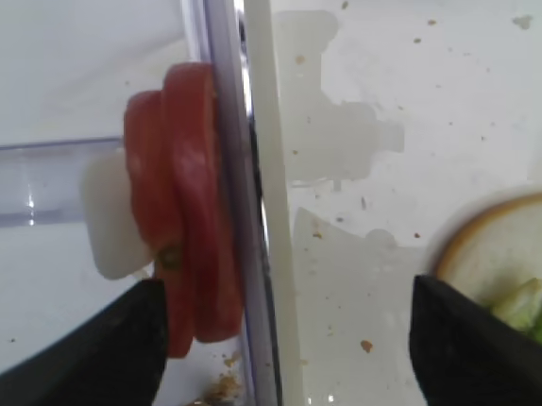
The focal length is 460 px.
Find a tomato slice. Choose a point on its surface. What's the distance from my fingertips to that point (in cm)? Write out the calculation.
Where the fingertips would meet: at (290, 310), depth ≈ 12.1 cm
Tomato slice: at (156, 204), depth ≈ 13.5 cm
Forward = object depth - fingertip depth = 13.5 - 12.1 = 1.4 cm
Right of the fingertips ≈ -3.9 cm
Down from the fingertips ≈ -2.8 cm
Distance = √(forward² + right² + down²) = √(1.4² + (-3.9)² + (-2.8)²) = 5.0 cm
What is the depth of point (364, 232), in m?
0.20
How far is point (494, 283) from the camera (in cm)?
19.0
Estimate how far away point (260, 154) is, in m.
0.19
